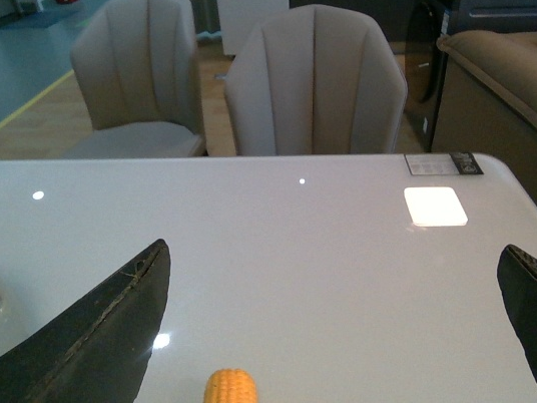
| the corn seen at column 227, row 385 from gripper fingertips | 32.8cm |
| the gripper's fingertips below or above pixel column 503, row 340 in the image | above |
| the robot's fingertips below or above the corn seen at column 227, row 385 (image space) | above |
